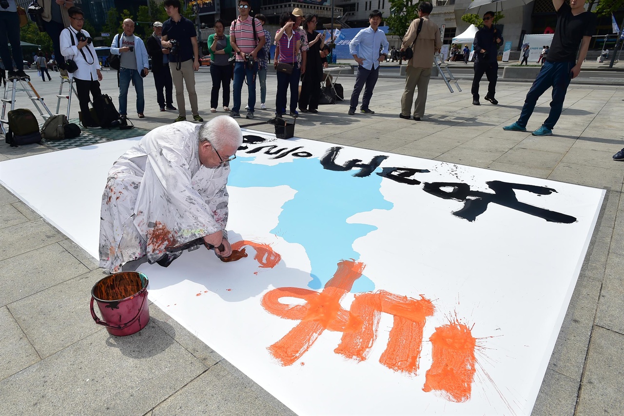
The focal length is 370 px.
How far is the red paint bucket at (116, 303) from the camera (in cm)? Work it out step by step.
Edges: (120, 271), (120, 336)
True size ~ 29.2 cm
Apparent size = 336 - 271 = 65 px
Distance from the camera = focal length * true size / apparent size = 370 * 29.2 / 65 = 166.2 cm
